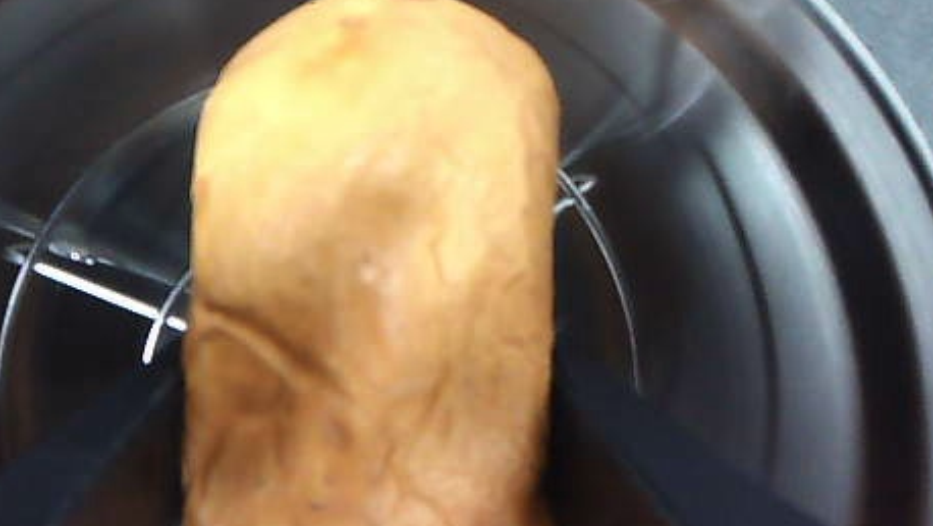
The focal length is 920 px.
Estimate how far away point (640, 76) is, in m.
0.12
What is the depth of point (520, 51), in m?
0.12
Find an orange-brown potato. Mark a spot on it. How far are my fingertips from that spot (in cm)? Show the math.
Where the fingertips would meet: pixel (368, 366), depth ≈ 12.3 cm
Orange-brown potato: pixel (373, 190), depth ≈ 10.5 cm
Forward = object depth - fingertip depth = 10.5 - 12.3 = -1.8 cm
Right of the fingertips ≈ 0.0 cm
Down from the fingertips ≈ -2.5 cm
Straight-line distance = √(forward² + right² + down²) = √((-1.8)² + 0.0² + (-2.5)²) = 3.1 cm
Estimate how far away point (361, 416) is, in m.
0.10
